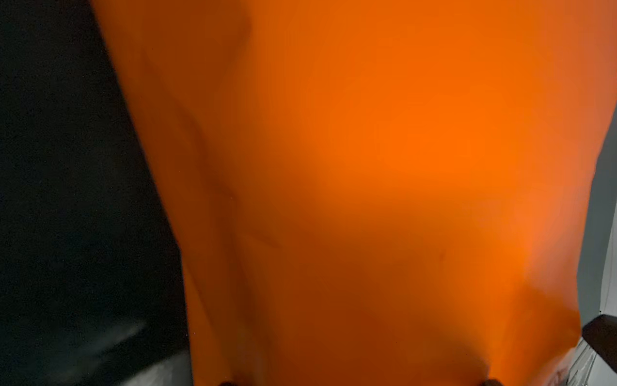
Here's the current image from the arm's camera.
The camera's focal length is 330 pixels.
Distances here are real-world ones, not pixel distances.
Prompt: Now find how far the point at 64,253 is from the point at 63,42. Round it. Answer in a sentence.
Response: The distance is about 5 centimetres.

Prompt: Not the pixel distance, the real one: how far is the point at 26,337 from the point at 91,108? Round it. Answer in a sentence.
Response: My estimate is 5 centimetres.

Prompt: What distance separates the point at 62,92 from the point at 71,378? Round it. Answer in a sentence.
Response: I get 7 centimetres.

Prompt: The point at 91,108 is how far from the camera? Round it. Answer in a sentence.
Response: The depth is 9 centimetres.

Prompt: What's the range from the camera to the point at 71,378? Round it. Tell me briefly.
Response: 9 centimetres or so.

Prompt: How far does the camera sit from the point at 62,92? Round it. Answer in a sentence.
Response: That's 9 centimetres.

